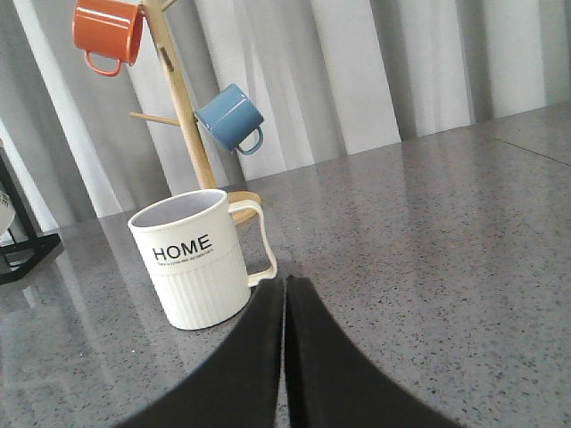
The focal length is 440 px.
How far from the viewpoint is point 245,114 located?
57.2 centimetres

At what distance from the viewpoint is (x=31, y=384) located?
34.9 cm

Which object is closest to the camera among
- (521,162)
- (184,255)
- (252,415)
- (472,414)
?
(252,415)

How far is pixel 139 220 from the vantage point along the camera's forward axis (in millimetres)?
378

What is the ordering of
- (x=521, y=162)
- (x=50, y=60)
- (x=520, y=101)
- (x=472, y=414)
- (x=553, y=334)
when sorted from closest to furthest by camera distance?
(x=472, y=414), (x=553, y=334), (x=521, y=162), (x=50, y=60), (x=520, y=101)

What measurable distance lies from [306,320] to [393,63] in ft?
2.364

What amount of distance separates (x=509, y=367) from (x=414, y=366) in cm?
5.2

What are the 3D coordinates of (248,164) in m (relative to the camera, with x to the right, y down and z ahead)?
(-0.060, -0.069, 0.778)

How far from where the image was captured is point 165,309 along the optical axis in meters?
0.375

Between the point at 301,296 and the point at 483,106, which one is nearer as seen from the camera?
the point at 301,296

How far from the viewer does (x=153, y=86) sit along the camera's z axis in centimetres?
71.5

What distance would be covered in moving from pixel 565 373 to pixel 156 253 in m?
0.277

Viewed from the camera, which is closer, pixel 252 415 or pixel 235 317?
pixel 252 415

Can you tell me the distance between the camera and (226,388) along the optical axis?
66 mm

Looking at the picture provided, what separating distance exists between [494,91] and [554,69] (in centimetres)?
9.6

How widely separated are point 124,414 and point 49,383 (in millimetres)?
92

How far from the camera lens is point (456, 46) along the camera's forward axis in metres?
0.709

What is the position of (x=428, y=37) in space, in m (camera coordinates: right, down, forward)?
(0.232, -0.264, 0.704)

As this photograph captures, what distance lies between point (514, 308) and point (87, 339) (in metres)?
0.348

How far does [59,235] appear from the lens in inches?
29.14

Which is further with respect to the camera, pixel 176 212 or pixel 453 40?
pixel 453 40

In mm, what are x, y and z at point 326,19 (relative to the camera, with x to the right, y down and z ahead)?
(68, -289, 692)

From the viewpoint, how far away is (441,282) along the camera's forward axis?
348 millimetres
